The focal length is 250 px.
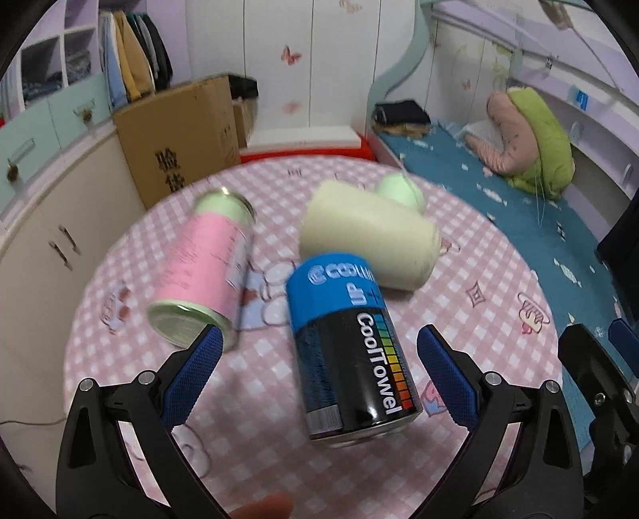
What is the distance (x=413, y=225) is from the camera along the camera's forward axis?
0.564 ft

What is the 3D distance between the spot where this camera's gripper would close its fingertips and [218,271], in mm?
78

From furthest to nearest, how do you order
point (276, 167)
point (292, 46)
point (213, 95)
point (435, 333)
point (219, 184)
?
point (292, 46)
point (213, 95)
point (276, 167)
point (219, 184)
point (435, 333)

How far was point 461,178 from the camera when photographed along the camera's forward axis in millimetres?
940

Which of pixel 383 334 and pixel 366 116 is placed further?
pixel 366 116

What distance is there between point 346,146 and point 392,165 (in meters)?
0.28

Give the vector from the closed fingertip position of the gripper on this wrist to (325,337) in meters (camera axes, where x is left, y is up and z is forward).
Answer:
(-0.003, -0.006, -0.009)

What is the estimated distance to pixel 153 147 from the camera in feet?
2.38

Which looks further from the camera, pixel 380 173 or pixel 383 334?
pixel 380 173

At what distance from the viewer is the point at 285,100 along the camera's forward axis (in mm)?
1276

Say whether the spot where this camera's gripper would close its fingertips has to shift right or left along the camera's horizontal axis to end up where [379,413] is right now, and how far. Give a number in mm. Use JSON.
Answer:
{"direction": "right", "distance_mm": 26}

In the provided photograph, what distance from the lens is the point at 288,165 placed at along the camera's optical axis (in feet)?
1.23

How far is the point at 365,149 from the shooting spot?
124.1cm

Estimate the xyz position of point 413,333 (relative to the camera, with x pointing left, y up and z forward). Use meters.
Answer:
(-0.076, -0.063, 0.183)

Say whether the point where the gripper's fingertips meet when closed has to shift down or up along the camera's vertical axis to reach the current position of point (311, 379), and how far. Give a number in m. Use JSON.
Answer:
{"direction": "down", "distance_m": 0.028}

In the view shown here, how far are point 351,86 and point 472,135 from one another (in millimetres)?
798

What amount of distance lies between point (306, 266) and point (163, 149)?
36.99 inches

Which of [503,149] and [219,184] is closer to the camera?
[219,184]

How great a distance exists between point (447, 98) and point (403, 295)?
5.756 feet

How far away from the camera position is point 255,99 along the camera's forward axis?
1.22 m

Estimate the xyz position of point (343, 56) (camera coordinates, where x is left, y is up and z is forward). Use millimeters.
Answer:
(-137, 1186, 1088)

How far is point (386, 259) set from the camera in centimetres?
17.4

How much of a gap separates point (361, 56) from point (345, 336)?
159.4 cm

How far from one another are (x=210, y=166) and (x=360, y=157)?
2.587 ft

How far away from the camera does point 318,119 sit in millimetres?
1392

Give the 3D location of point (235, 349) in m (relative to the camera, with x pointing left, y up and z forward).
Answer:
(0.066, -0.072, 0.175)

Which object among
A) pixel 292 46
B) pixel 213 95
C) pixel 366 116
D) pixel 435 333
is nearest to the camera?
pixel 435 333
